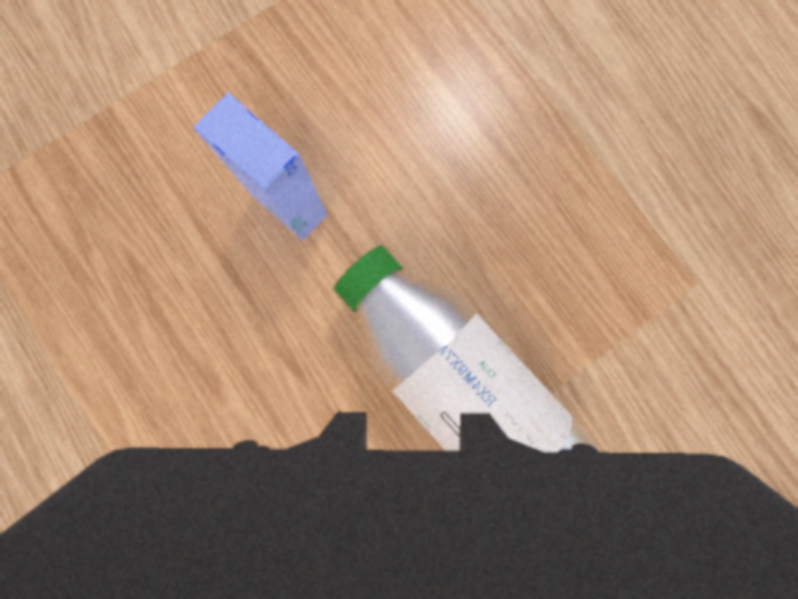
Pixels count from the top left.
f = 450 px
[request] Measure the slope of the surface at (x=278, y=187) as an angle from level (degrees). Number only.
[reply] 89
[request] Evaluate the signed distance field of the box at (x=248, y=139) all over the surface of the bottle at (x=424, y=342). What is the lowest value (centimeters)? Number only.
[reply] 3.4
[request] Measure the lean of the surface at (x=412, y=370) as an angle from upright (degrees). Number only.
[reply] 58
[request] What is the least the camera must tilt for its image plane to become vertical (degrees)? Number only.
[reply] 83
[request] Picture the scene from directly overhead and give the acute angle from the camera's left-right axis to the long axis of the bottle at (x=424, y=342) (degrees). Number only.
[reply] 48
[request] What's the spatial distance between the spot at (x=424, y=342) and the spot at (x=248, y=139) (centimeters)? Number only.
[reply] 9.8
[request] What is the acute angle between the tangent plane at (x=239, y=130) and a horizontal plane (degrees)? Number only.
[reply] 0
